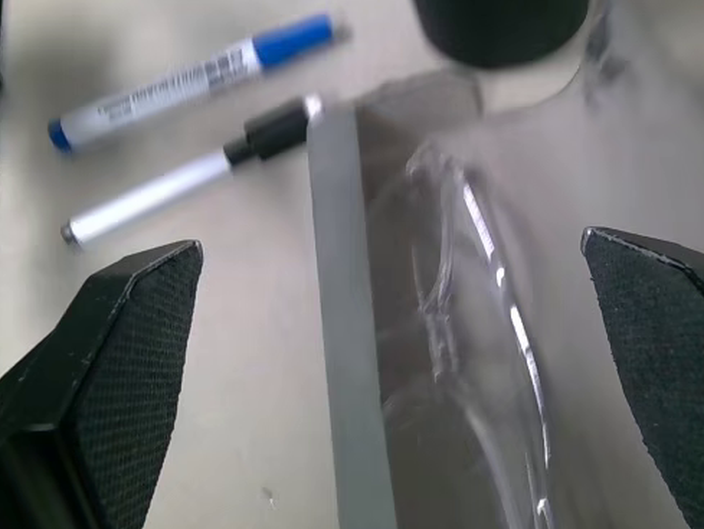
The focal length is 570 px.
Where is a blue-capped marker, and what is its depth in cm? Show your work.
Pixel: (269, 49)
Endpoints: (51, 140), (334, 22)
Size in pixels = √((334 − 51)² + (140 − 22)²) = 307 px
Real size ≈ 12.9 cm
Depth = focal length × real size / size in pixels = 570 × 12.9 / 307 = 24.0 cm
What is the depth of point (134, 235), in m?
0.214
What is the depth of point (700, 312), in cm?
7.0
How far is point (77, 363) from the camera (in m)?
0.061
